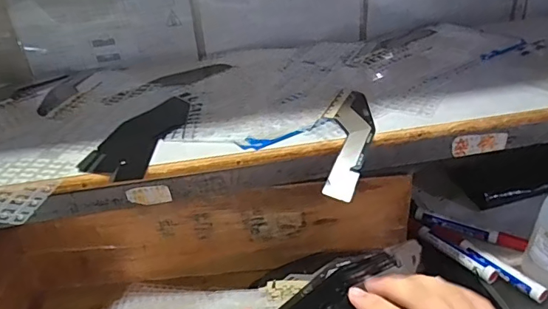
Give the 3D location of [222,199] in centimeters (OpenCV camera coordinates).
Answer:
(-5.4, 4.8, 49.2)

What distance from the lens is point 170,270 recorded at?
54.5 centimetres

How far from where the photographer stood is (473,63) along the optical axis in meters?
0.515

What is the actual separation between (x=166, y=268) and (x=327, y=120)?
10.52 inches

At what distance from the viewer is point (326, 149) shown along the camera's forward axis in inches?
15.62

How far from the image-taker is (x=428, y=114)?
42.4cm

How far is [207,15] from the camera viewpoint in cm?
61.0

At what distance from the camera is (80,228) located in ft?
1.653

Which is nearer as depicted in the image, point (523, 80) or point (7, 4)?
point (523, 80)

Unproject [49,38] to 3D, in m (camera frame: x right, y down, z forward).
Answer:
(-0.289, -0.148, 0.601)

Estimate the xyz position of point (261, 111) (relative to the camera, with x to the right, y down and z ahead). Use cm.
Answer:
(-1.2, -4.0, 44.3)

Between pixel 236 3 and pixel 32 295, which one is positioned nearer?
pixel 32 295

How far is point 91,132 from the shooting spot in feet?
1.466

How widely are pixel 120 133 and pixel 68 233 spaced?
147 millimetres

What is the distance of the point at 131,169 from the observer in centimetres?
38.2

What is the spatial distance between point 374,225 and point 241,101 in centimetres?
20.2

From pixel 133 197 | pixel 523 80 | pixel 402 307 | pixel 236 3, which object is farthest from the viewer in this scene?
pixel 236 3

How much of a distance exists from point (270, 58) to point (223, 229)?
0.217 m

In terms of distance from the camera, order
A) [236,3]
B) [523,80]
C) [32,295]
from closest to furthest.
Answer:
[523,80] → [32,295] → [236,3]

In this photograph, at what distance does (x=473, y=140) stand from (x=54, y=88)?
0.458 meters

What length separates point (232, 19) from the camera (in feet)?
2.018

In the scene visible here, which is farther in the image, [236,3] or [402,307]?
[236,3]

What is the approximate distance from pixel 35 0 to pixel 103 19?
0.081 metres
